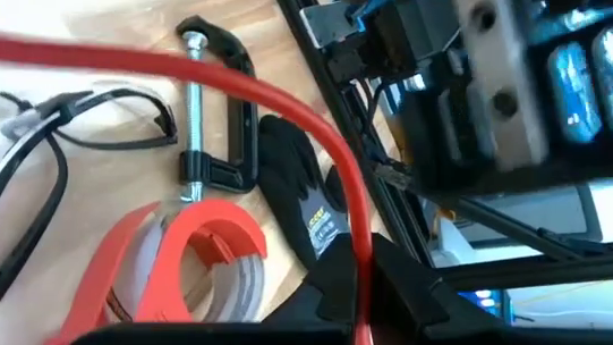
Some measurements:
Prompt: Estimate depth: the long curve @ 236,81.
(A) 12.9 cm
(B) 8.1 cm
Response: B

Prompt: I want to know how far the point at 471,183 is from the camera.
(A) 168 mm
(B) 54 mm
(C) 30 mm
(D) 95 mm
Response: D

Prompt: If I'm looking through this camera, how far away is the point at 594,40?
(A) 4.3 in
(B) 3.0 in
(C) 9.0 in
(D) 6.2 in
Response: B

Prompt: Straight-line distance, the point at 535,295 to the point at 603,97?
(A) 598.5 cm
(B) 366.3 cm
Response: B

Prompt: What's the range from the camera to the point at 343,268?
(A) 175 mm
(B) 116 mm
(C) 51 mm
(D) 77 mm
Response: D

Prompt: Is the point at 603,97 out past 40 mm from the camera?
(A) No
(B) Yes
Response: B

